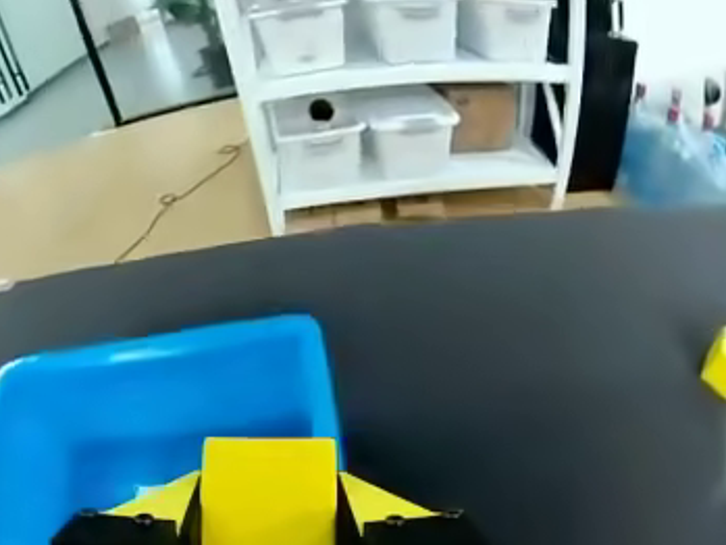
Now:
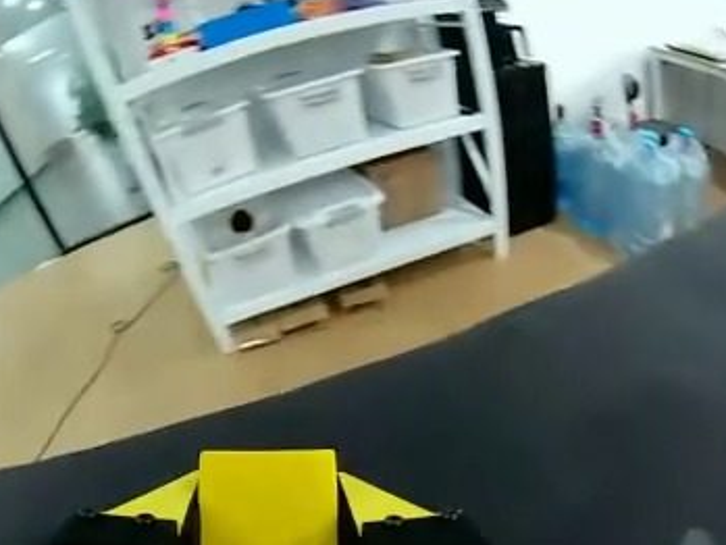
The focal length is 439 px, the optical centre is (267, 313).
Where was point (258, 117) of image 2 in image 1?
[354, 17]
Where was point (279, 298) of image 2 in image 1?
[340, 194]
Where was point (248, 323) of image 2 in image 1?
[305, 212]
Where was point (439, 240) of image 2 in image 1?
[502, 175]
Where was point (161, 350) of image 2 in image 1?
[211, 226]
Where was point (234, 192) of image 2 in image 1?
[318, 82]
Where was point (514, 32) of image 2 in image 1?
[614, 3]
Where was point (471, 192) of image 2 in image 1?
[540, 139]
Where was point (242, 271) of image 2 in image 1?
[310, 160]
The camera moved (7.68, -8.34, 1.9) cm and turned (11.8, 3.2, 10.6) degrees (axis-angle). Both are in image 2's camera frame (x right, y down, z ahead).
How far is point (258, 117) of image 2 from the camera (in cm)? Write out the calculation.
Match in image 1: (354, 17)
Lens distortion: too large to triangulate
Depth ~ 135.5 cm
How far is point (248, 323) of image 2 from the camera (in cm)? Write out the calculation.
Match in image 1: (305, 212)
Lens distortion: small
Corrected for the turn = (305, 212) rotated by (-11.8, -3.2, -10.6) degrees = (269, 301)
Shift in y = 301 - 323 = -22 px
Pixels from centre = 301 - 313 = -12 px
Depth = (focal length * move down - pixels from centre * move ahead) / shift = (439 * (-8.34) - (-12) * 1.9) / (-22) = (-3661.26 - (-22.8)) / (-22) = -3638.46 / (-22) = 165.4 cm
